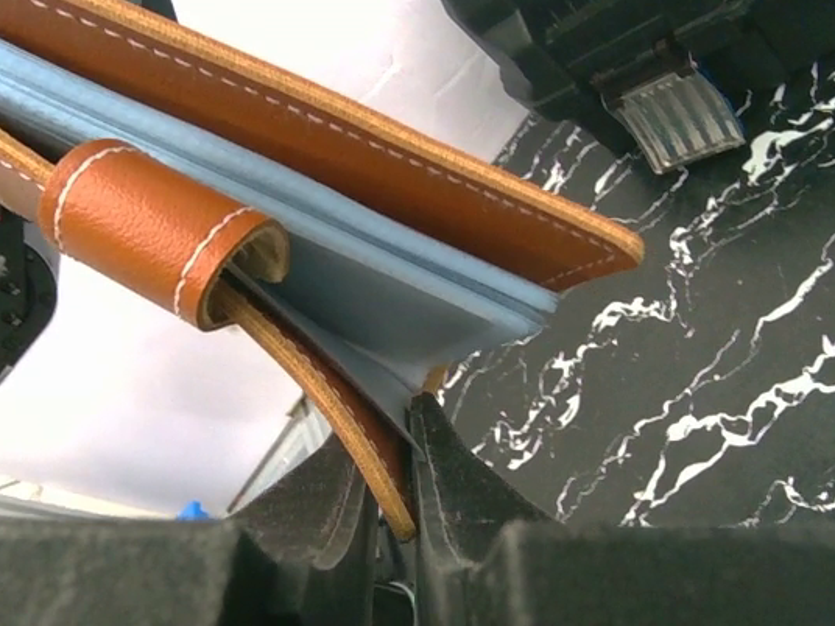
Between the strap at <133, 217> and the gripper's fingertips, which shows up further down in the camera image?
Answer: The gripper's fingertips.
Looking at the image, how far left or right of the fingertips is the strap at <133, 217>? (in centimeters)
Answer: Left 3.1 cm.
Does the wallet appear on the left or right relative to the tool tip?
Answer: Left.
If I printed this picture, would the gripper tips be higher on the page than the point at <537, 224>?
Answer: No.
